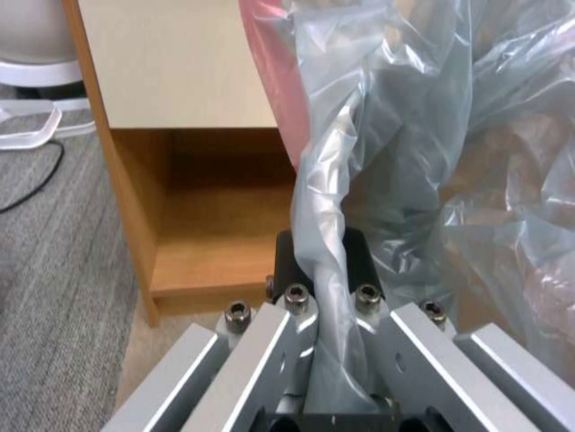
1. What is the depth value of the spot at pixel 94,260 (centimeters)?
around 55.0 cm
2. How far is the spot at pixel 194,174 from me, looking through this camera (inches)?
around 24.2 in
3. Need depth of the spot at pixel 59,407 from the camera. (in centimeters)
around 40.0 cm
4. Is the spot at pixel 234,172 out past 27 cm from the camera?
yes
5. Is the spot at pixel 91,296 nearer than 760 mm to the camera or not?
yes
